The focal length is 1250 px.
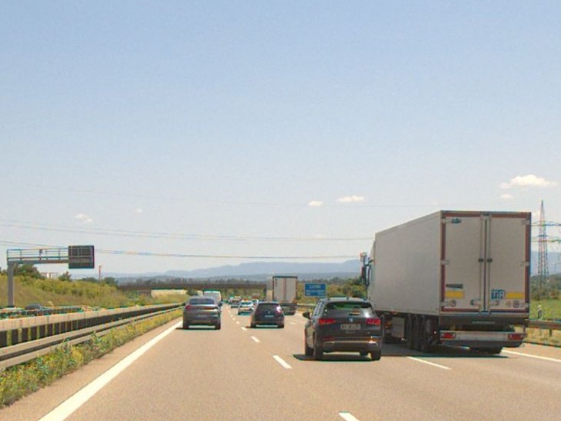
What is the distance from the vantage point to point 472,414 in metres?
17.2

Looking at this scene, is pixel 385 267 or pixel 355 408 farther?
pixel 385 267

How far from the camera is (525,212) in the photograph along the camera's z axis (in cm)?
3506

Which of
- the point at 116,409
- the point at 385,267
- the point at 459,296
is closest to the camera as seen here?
the point at 116,409

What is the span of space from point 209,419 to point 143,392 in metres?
4.98

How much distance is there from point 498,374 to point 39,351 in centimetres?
987

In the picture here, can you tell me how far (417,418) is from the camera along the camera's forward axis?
1657 centimetres

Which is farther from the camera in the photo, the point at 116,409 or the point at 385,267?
the point at 385,267

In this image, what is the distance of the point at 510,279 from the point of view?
34.8 m

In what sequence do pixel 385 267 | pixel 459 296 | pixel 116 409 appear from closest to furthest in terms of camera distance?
pixel 116 409 < pixel 459 296 < pixel 385 267

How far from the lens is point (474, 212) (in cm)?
3491

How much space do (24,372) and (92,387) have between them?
2.56m

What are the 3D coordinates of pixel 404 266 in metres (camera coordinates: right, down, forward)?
(4.16, 1.82, 41.93)

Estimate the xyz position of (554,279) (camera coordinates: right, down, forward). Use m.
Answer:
(7.68, 1.85, 35.25)

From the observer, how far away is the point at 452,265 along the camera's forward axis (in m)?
34.7

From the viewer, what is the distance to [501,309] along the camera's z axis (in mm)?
34752

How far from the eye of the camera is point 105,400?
18933 millimetres

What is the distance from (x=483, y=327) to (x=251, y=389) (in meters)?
16.6

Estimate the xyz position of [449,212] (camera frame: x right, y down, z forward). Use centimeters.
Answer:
(464, 8, 3456)

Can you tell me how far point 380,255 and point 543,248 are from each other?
13.0m

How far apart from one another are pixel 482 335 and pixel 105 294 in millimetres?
32334

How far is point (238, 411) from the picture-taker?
17.4 metres
